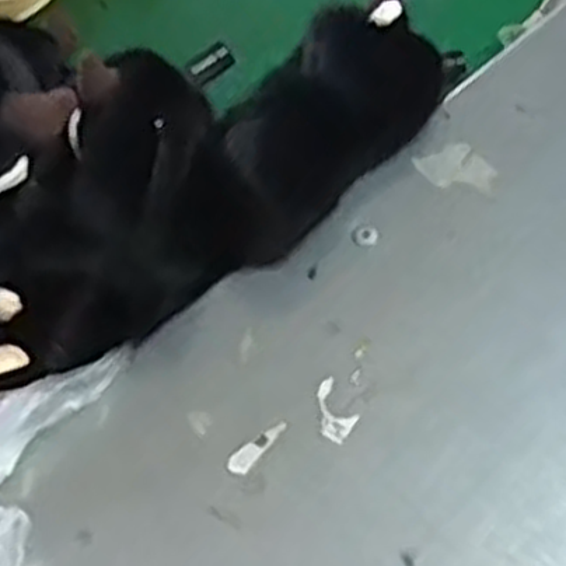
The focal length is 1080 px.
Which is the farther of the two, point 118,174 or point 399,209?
point 399,209

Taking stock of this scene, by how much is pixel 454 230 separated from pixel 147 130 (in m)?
0.125

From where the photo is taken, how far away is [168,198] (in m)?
0.361

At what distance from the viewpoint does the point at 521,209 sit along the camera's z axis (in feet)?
1.366

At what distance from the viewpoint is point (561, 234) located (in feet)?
1.345

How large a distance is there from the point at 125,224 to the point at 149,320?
3.5 cm

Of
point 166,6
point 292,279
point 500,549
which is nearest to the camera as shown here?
point 500,549

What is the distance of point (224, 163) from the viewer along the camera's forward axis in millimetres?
373

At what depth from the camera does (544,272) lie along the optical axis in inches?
15.78

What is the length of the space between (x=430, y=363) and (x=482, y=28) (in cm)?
19.7

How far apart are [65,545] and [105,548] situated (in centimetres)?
1.3

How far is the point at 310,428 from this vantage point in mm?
368

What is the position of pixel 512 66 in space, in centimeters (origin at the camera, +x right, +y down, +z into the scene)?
(9.8, -9.2, 45.2)

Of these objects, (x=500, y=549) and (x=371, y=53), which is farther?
(x=371, y=53)

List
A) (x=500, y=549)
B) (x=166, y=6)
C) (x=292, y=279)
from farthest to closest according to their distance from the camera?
1. (x=166, y=6)
2. (x=292, y=279)
3. (x=500, y=549)

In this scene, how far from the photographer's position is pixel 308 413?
37.1cm

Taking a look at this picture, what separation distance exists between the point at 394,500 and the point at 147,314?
0.103 meters

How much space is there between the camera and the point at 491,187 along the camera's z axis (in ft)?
1.383

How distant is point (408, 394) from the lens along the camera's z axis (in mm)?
376

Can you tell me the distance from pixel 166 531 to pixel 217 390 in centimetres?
5.2

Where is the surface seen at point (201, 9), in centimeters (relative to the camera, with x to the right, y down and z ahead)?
(-3.8, -12.8, 50.4)

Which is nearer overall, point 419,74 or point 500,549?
point 500,549

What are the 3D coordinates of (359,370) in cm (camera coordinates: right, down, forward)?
(2.7, 3.1, 37.9)
